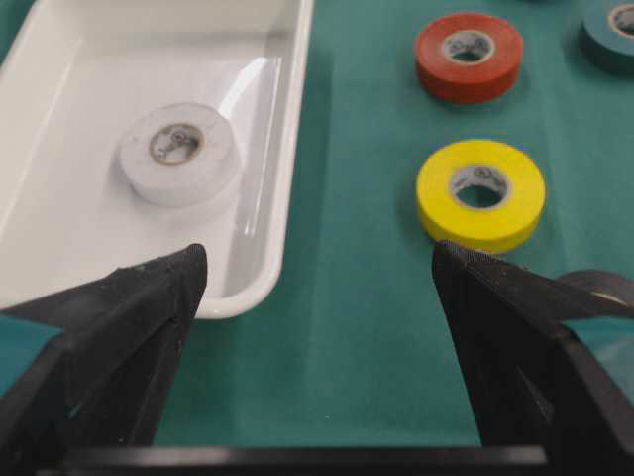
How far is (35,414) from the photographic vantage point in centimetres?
9.0

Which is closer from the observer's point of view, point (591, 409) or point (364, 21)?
point (591, 409)

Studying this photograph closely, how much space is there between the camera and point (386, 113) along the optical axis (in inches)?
17.57

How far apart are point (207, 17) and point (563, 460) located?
0.478 meters

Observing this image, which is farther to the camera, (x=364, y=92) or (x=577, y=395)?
(x=364, y=92)

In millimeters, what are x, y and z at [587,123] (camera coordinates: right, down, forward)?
(186, -73, 420)

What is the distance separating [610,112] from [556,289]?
13.83 inches

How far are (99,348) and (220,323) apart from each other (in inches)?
10.55

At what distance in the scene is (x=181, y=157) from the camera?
1.430 feet

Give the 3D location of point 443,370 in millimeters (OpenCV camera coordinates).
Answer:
(72, 74, 337)

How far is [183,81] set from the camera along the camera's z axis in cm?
48.8

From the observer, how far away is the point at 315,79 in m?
0.474

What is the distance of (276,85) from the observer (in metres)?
0.474

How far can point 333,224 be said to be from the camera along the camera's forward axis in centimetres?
39.9

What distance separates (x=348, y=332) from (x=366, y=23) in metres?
0.269

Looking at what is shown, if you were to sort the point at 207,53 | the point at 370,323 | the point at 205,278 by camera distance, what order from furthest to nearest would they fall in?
the point at 207,53 → the point at 370,323 → the point at 205,278

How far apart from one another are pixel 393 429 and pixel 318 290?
0.092 m

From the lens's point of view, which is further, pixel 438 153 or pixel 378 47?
pixel 378 47

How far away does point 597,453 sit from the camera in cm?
8.6

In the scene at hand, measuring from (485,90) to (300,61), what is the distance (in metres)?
0.129

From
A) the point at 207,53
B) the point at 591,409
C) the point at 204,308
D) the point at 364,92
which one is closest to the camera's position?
the point at 591,409

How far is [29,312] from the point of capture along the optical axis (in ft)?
0.357

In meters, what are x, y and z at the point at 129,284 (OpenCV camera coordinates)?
(-0.036, 0.010, 0.126)
